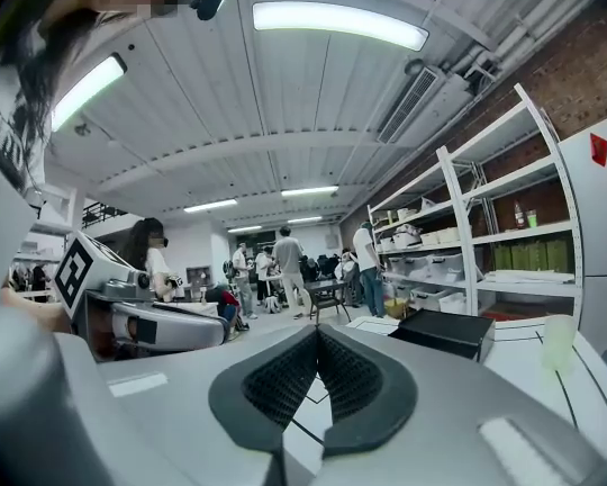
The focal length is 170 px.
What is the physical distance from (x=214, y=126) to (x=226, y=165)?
0.941 metres

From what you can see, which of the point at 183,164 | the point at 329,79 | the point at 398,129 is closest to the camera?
the point at 329,79

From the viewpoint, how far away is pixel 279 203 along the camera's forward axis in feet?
15.441

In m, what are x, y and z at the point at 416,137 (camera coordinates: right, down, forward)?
(1.619, -1.527, 1.909)

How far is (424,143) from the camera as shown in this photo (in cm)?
197.9

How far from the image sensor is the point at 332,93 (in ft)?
5.090

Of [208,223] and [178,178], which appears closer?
[178,178]

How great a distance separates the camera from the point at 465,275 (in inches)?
47.43

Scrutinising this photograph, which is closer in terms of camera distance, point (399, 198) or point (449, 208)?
point (449, 208)

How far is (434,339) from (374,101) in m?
2.488

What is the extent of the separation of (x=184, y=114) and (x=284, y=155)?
1.639m

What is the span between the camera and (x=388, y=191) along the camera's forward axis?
137.77 inches

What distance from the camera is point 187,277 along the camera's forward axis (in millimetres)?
4729

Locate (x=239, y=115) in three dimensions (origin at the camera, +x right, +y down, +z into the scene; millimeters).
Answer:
(-796, -1540, 1717)

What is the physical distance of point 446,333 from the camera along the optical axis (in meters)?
0.322

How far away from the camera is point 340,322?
254.3 centimetres

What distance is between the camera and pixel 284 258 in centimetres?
300.7

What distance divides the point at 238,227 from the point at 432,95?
5346 millimetres

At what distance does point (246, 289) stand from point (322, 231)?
10.163 feet

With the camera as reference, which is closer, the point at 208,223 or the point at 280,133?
the point at 280,133

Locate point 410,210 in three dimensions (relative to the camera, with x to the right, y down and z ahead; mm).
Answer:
(1482, -441, 2066)

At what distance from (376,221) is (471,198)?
78.21 inches

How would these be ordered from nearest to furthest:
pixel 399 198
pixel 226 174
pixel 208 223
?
pixel 399 198
pixel 226 174
pixel 208 223
